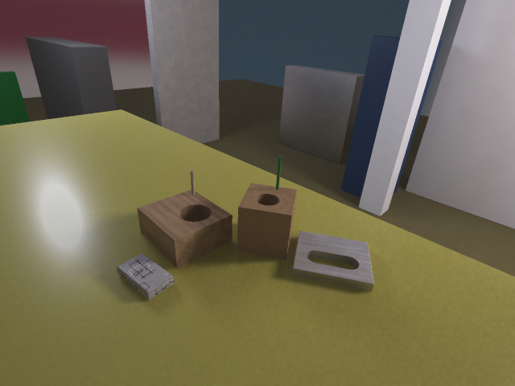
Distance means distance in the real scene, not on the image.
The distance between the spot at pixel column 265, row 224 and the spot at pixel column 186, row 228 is 10 centimeters.
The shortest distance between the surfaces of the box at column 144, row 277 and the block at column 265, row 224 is 9 centimeters.
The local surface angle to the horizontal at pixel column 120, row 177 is 0 degrees.
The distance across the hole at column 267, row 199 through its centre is 3 centimeters.
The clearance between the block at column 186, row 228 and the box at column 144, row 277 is 2 centimeters.
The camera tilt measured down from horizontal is 28 degrees.
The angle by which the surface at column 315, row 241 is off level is 0 degrees.
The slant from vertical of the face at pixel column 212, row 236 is 0 degrees.
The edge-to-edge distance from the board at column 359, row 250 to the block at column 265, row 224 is 1 centimeter.
